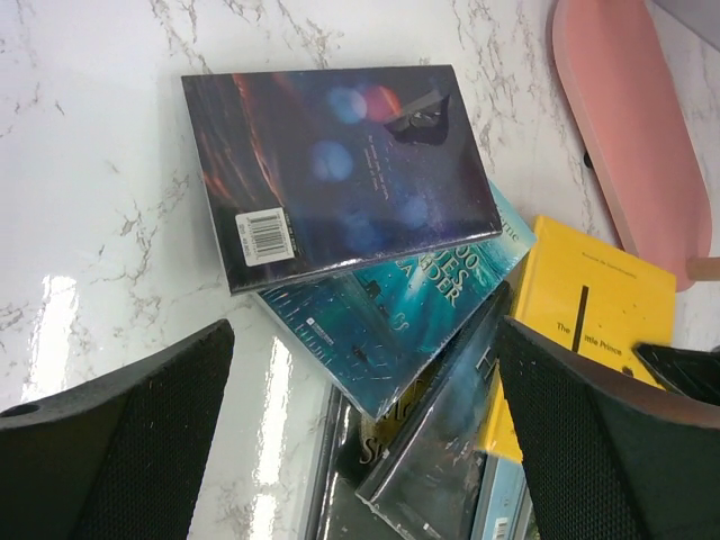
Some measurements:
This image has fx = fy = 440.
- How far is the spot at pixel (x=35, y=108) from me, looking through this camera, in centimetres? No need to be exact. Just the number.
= 27
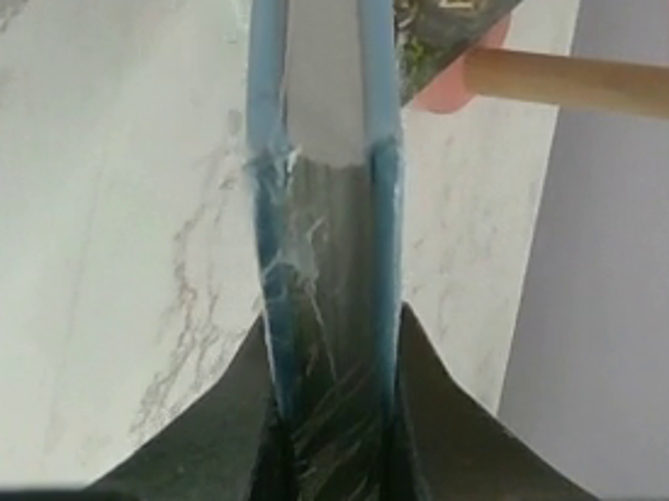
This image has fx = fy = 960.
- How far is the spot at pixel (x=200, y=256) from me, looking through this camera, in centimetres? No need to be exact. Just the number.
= 45
